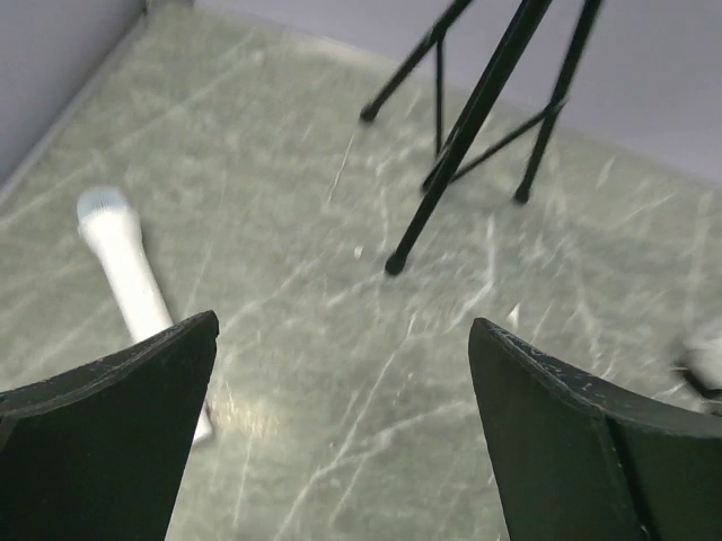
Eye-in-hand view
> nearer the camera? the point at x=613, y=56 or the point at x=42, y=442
the point at x=42, y=442
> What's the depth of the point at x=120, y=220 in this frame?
0.372 metres
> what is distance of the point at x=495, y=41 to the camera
0.542 metres
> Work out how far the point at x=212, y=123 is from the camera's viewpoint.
0.493 metres
